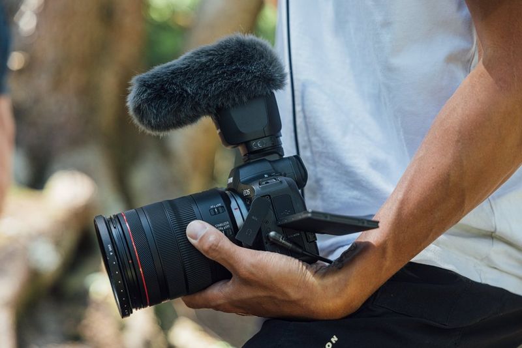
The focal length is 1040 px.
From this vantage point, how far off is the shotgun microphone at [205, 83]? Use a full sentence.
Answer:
The distance from the camera to the shotgun microphone at [205, 83] is 35.8 inches.
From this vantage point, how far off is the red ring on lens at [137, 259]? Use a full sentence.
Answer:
The distance from the camera to the red ring on lens at [137, 259] is 35.5 inches.
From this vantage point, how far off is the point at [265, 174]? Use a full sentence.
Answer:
The distance from the camera to the point at [265, 174] is 36.2 inches.
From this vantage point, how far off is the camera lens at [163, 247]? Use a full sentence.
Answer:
The distance from the camera to the camera lens at [163, 247] is 35.7 inches.
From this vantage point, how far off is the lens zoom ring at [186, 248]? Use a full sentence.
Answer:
The distance from the camera to the lens zoom ring at [186, 248] is 35.7 inches.
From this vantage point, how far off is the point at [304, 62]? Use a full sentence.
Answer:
The distance from the camera to the point at [304, 62] is 38.5 inches.
